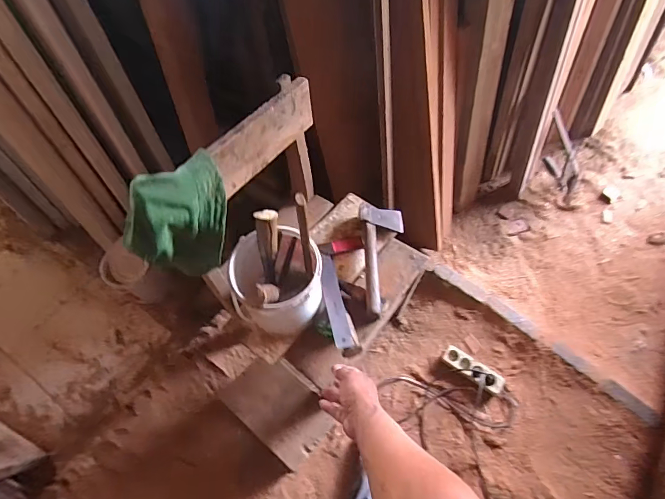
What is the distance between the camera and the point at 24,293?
1792 millimetres

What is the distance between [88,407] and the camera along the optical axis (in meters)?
1.56

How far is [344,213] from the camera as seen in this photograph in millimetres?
1108

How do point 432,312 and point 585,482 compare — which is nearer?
point 585,482

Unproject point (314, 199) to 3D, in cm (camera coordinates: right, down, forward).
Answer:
(-4.8, -14.0, 113.8)

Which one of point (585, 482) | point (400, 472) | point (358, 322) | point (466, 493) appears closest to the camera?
point (466, 493)

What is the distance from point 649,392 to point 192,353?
1.50 metres

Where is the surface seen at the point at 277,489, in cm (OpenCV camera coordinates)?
(-15.8, 71.5, 122.1)

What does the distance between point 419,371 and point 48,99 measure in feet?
4.46

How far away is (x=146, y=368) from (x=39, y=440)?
37.9 cm

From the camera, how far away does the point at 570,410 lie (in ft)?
3.98

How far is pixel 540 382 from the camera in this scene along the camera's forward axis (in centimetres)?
126.9

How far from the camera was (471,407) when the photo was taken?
124.3 centimetres

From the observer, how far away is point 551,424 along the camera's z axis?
120.6 centimetres

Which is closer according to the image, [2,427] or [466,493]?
[466,493]

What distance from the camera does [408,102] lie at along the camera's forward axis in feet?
3.50

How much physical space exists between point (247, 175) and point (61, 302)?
133.7 cm

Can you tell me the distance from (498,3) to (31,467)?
6.499ft

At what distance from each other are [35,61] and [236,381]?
1.00 meters

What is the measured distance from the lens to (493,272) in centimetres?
148.3

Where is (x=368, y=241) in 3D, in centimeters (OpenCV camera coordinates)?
(9.4, -2.1, 100.8)

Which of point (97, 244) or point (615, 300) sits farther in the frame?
point (97, 244)

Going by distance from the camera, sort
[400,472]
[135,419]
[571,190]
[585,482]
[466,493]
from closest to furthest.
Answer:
[466,493] < [400,472] < [585,482] < [135,419] < [571,190]
